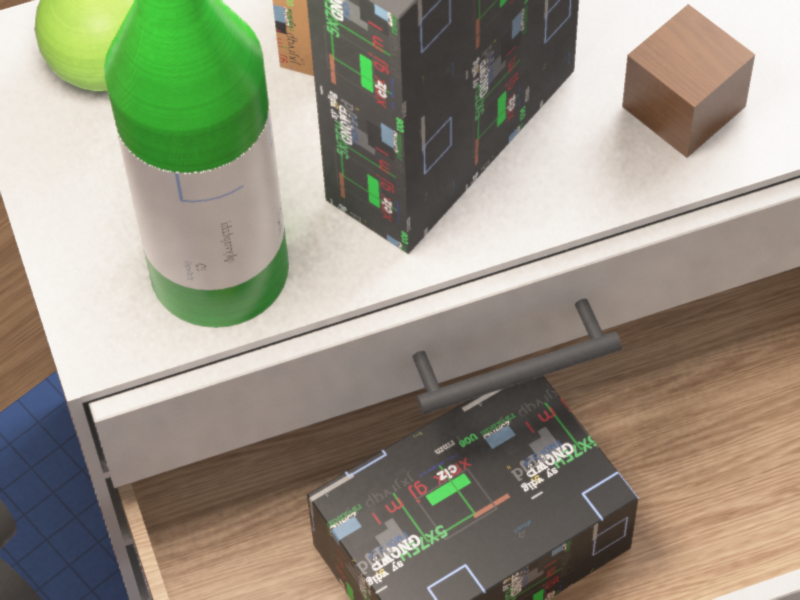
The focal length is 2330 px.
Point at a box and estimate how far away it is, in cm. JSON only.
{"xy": [477, 506], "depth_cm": 131.2}
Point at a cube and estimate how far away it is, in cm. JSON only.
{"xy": [687, 80], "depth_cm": 126.2}
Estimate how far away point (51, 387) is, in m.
1.761
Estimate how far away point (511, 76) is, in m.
1.248
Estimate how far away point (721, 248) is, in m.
1.311
